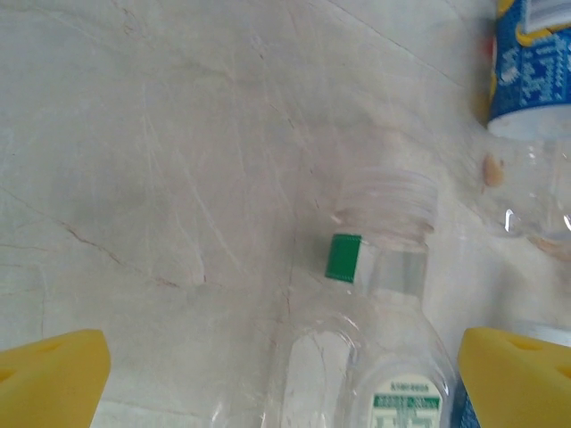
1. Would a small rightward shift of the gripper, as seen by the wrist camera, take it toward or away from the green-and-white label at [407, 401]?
toward
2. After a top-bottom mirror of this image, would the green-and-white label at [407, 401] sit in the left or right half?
right
